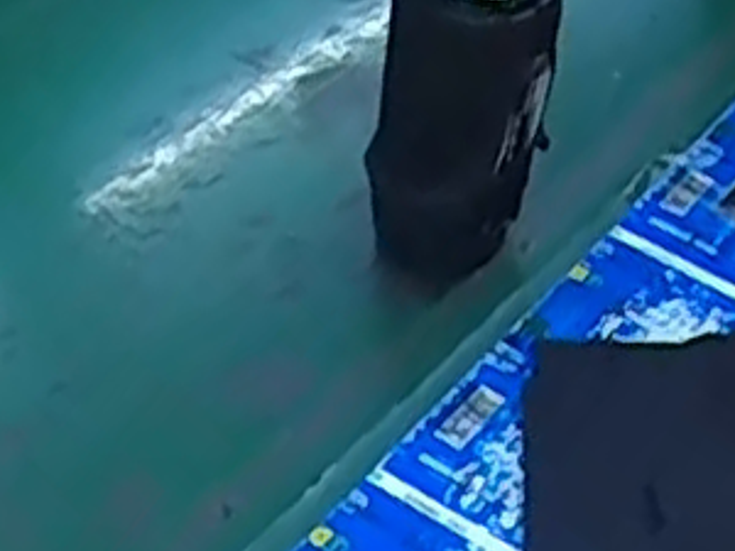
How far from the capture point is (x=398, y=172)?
0.565 meters

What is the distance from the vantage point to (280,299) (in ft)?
1.971

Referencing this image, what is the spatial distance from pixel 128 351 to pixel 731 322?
25.0 cm

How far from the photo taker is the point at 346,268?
61.5 centimetres

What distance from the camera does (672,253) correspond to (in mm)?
616

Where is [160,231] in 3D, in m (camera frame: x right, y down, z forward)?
(-0.092, -0.020, 0.633)

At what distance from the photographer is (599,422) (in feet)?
1.734

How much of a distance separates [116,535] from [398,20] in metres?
0.219

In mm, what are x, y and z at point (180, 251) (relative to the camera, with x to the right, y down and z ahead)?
(-82, -11, 627)

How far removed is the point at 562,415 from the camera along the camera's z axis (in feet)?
1.766

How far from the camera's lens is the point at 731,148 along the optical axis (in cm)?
67.3

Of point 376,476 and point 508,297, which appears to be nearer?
point 376,476

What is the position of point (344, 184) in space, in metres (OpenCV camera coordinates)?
(-0.011, -0.041, 0.647)

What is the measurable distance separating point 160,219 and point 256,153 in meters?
0.060

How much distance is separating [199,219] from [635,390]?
218mm

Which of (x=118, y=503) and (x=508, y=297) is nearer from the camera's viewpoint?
(x=118, y=503)

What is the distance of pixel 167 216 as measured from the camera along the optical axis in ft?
2.099

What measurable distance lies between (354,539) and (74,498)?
0.351 feet

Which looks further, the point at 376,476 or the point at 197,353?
the point at 197,353

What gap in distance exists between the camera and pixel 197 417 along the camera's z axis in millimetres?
558

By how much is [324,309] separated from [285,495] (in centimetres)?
10.0
